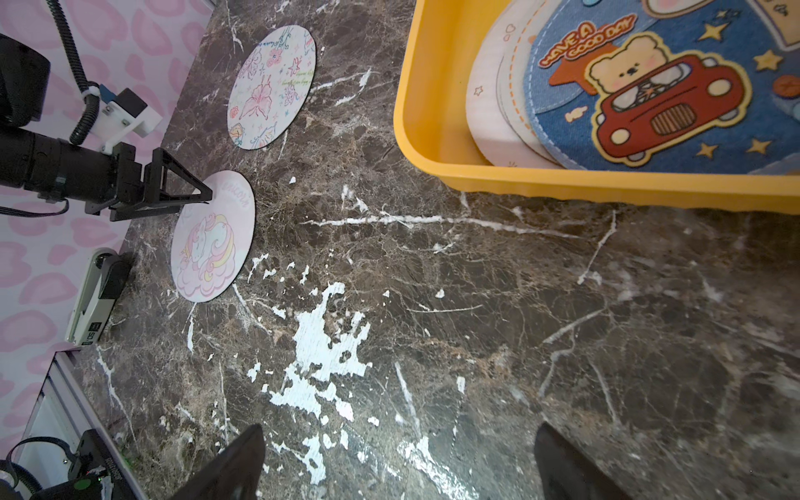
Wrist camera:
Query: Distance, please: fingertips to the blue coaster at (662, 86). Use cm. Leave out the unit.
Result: 24.0
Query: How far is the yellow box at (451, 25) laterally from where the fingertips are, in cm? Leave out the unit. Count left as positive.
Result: -4.3
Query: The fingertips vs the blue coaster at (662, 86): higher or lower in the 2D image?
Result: lower
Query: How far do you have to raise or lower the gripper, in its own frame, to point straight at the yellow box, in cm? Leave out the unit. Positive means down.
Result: -14.5
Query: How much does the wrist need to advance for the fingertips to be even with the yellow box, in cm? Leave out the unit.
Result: 25.3
